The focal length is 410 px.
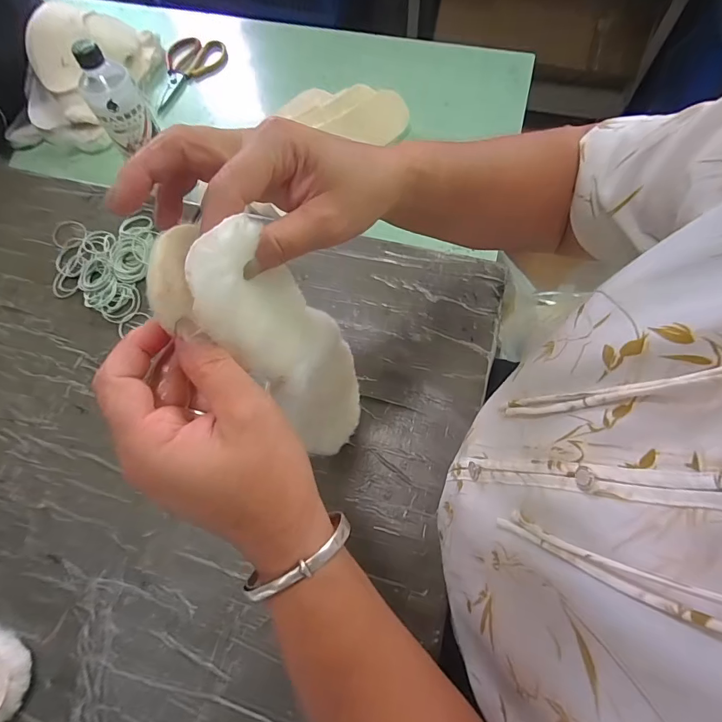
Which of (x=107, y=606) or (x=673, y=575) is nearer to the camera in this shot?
(x=673, y=575)

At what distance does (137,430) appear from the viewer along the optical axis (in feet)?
0.548

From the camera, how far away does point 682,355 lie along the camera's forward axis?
0.689 ft

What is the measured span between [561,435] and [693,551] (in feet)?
0.273

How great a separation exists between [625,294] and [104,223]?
1.954ft

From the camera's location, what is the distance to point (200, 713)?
1.156 ft

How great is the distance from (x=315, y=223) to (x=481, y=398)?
0.946 ft

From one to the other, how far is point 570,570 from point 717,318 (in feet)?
0.471

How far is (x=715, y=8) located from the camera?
1046 mm

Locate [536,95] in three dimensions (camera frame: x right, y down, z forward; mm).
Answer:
(600, -908, 1386)

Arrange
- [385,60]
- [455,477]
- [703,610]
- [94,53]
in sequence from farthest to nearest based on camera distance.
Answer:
[385,60], [94,53], [455,477], [703,610]

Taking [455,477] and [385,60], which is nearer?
[455,477]

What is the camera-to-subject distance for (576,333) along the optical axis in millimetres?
264

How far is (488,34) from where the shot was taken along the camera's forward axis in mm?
1238

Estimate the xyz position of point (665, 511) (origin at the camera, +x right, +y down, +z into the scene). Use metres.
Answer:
(0.149, 0.073, 0.205)

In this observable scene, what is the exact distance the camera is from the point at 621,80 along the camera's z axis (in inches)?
51.91

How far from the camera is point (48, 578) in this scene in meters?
0.396

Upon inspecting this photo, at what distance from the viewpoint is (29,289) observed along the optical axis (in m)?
0.507

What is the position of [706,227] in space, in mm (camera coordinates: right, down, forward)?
(177, -69, 212)

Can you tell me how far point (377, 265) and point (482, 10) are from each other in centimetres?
117.4

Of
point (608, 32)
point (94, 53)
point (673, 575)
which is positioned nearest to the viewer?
point (673, 575)

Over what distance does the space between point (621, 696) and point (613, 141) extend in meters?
0.323

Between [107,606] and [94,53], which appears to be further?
[94,53]
